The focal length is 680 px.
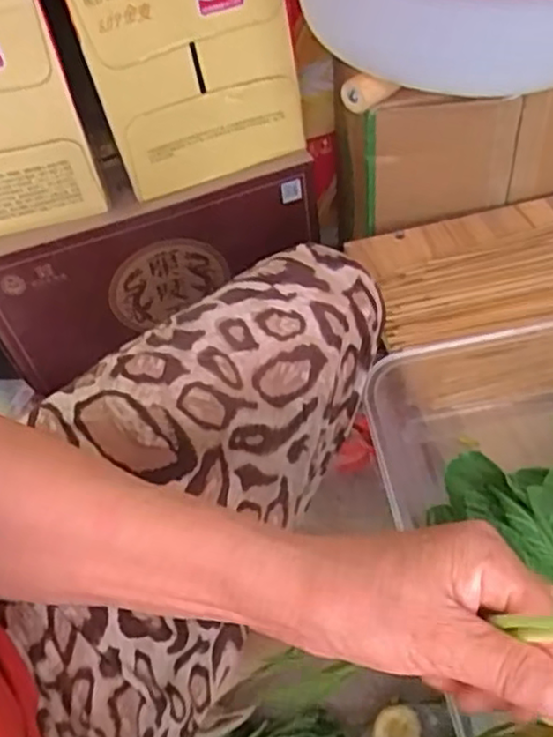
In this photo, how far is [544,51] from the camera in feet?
1.773

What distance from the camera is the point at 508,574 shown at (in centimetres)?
26.1

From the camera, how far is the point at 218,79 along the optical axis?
710mm

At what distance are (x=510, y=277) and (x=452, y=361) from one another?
0.369ft

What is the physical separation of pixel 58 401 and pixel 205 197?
0.426 m

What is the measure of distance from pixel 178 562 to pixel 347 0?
0.463 meters

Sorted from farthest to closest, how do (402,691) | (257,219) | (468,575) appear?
1. (257,219)
2. (402,691)
3. (468,575)

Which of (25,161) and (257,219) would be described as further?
(257,219)

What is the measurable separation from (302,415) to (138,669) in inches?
7.07

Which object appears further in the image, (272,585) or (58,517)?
(58,517)

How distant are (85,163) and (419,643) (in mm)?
625

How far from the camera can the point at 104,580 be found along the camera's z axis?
0.300 metres

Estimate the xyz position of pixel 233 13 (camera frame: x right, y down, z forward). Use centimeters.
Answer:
(-4.2, -35.0, 66.2)

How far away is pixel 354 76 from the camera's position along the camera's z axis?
23.28 inches

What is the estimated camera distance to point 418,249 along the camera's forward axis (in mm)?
661

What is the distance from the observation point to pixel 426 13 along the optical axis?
50.6 cm

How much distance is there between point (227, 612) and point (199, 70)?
57.7 centimetres

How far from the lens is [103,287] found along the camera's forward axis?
2.657 ft

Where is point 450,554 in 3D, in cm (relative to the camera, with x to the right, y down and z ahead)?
(6.8, 7.2, 26.6)

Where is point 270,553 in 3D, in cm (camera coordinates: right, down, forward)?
(-0.2, 7.2, 27.3)

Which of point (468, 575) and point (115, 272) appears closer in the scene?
point (468, 575)

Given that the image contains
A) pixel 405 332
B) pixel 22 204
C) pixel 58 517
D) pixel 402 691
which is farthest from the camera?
pixel 22 204

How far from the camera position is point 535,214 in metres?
0.677
